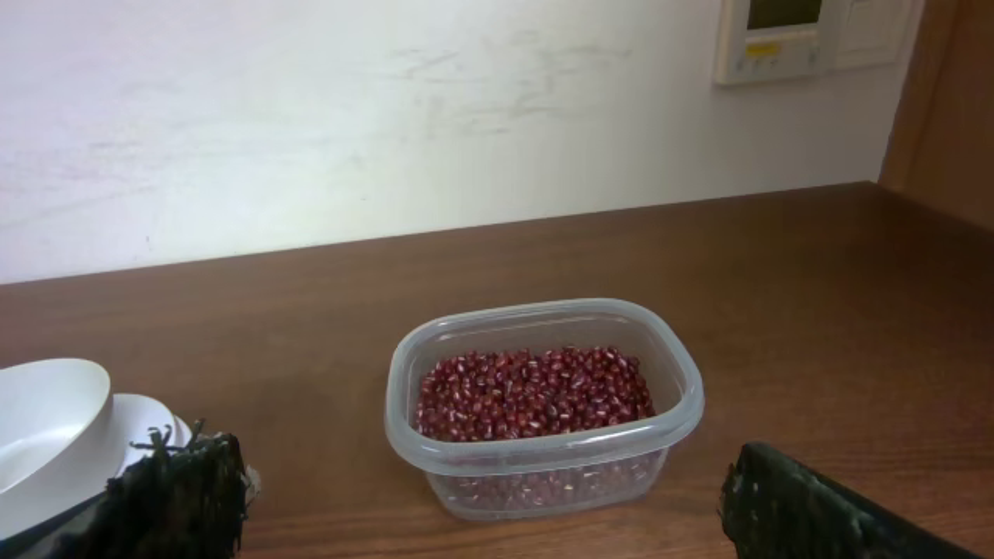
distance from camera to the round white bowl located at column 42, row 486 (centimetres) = 22
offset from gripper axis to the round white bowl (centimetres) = left 20 and down 11
